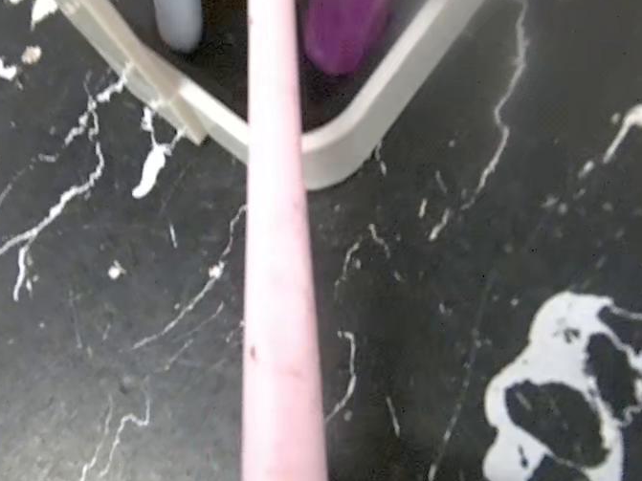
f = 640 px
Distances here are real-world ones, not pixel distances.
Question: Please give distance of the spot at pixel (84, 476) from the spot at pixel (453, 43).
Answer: 10.4 centimetres.

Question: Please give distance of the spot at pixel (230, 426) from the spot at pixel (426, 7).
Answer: 8.3 centimetres.

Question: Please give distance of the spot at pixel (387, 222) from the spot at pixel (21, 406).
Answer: 7.7 centimetres.

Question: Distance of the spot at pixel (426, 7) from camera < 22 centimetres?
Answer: Yep.

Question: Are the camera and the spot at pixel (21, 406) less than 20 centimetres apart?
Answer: Yep.

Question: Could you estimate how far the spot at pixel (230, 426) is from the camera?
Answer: 11.8 centimetres.

